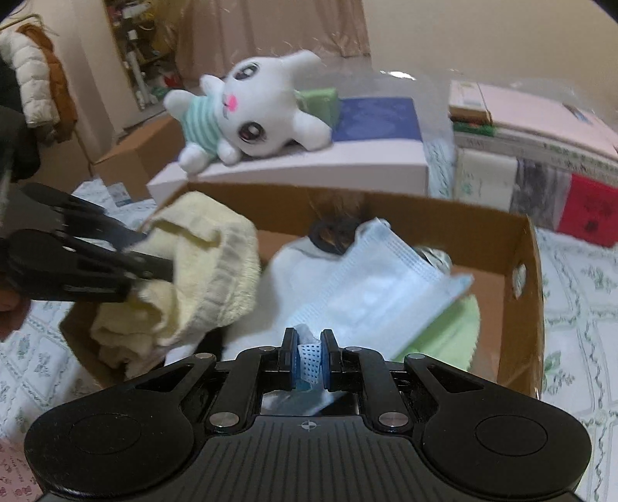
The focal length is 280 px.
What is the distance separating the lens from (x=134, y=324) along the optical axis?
0.172 metres

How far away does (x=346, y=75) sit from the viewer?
82.4 cm

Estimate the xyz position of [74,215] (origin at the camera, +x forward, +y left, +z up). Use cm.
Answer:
(16.5, 17.9, 4.0)

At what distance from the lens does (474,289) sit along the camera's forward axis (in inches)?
7.89

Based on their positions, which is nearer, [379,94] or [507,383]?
[507,383]

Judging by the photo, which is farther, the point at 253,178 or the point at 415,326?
the point at 253,178

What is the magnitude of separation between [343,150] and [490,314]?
212 mm

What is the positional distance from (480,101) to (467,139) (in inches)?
2.61

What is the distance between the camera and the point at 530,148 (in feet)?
0.635

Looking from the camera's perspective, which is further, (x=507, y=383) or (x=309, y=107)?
(x=309, y=107)

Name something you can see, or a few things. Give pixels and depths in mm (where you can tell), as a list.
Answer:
- light blue face mask [371, 286]: 185 mm
- green cloth [452, 340]
- towel [201, 270]: 191 mm

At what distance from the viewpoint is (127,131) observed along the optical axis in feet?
4.172

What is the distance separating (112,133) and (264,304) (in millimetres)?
1777

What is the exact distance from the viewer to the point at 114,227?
201 millimetres

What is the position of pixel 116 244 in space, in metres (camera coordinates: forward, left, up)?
(0.203, 0.160, 0.019)

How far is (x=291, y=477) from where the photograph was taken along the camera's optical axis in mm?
40

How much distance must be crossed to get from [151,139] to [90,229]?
0.999 ft

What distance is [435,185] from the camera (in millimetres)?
307
